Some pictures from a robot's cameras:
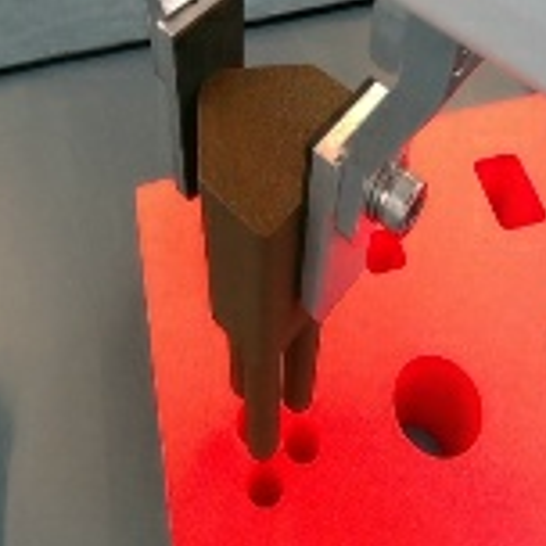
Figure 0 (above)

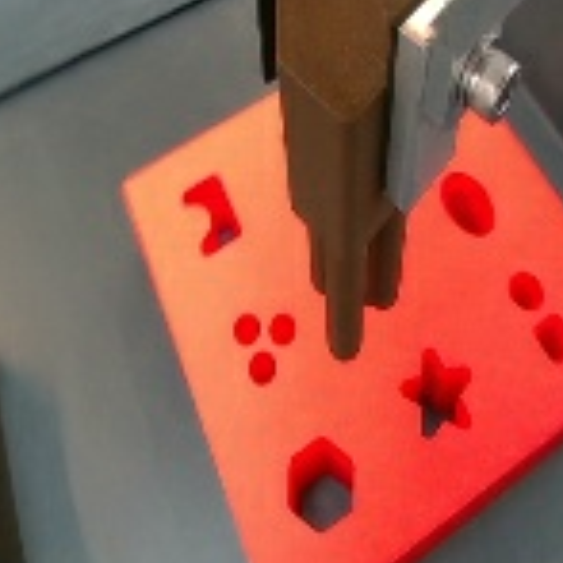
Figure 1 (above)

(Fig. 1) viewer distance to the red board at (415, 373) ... 12.5 in
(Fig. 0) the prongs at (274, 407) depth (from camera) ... 7.1 in
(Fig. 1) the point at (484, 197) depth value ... 14.1 in
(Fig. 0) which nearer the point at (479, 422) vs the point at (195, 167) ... the point at (195, 167)
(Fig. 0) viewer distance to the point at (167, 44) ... 5.3 in
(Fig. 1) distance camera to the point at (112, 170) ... 17.9 in
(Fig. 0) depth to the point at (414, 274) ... 10.3 in
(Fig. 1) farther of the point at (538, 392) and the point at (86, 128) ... the point at (86, 128)
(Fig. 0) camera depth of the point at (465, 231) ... 10.7 in
